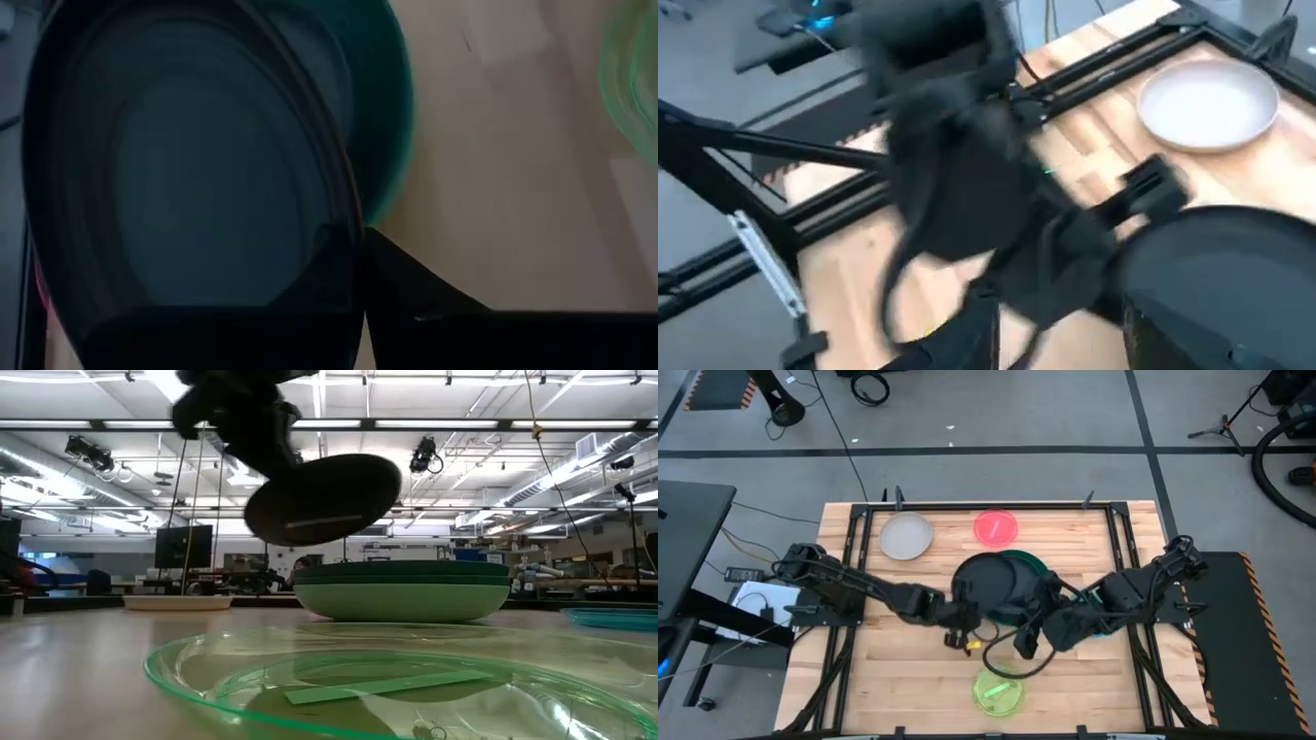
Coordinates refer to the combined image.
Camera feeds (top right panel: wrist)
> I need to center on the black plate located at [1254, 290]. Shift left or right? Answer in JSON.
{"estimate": "right"}
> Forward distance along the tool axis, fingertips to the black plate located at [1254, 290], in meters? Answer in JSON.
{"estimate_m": 0.193}
